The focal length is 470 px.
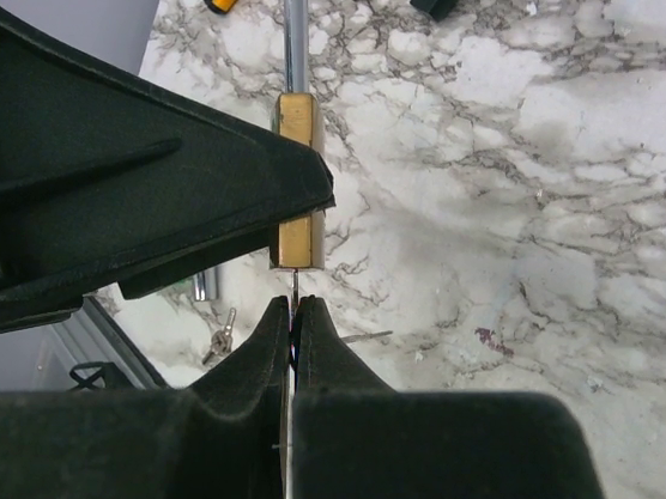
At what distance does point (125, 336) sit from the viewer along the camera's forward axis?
1.785 ft

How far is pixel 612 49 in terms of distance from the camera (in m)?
0.252

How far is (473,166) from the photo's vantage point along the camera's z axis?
29.4cm

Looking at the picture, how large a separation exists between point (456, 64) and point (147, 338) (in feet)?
1.363

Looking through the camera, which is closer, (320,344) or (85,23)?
(320,344)

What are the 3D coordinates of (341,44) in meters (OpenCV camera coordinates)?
(0.007, -0.163, 0.371)

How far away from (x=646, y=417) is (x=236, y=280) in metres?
0.316

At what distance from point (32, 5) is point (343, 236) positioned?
0.473 metres

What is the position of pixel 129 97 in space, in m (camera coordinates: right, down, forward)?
(-0.046, -0.035, 0.105)

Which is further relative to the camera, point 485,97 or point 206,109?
point 485,97

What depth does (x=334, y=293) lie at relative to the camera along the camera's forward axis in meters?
0.355

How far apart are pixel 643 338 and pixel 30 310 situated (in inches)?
10.14

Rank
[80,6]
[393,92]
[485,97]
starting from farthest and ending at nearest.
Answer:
[80,6] → [393,92] → [485,97]

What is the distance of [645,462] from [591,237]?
0.112m

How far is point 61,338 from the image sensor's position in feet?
2.137

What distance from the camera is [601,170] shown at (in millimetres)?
250

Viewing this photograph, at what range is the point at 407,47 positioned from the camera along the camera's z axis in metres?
0.332

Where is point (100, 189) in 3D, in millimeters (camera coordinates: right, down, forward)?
(-52, -13, 102)

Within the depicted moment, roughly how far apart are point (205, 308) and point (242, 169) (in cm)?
36.7

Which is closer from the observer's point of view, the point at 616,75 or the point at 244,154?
the point at 244,154

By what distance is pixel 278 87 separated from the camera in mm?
413

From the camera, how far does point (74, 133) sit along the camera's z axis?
0.103 meters

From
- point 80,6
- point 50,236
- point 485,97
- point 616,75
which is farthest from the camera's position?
point 80,6
